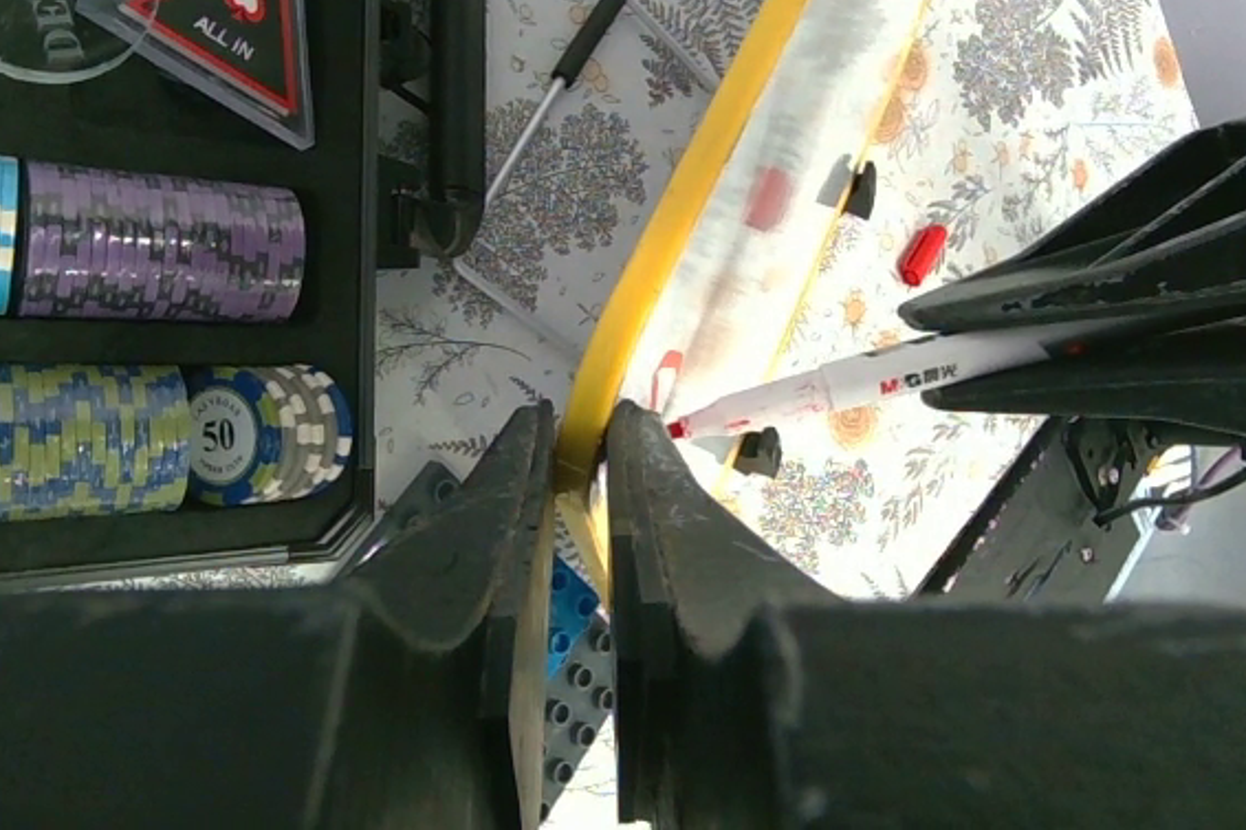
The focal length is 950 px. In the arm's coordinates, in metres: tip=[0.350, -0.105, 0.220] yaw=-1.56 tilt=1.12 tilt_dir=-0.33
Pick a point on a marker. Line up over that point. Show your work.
Marker: at (927, 362)
Spot straight below the gripper: (303, 436)
Offset right in the picture ≈ 0.068 m
Offset up in the picture ≈ 0.013 m
Picture right, in the arm's axes = (cos(yaw), sin(yaw)) = (cos(-1.56), sin(-1.56)) = (0.011, -1.000)
Picture up, in the arm's axes = (-sin(yaw), cos(yaw)) = (1.000, 0.011)
Move = offset right × picture right + offset up × picture up = 0.068 × (0.011, -1.000) + 0.013 × (1.000, 0.011) = (0.014, -0.068) m
Target = tip + move = (0.350, -0.105) + (0.014, -0.068) = (0.364, -0.173) m
Distance to move = √(0.014² + (-0.068)²) = 0.069 m
Lined up already (within 0.02 m)? 0.069 ≥ 0.02, so no
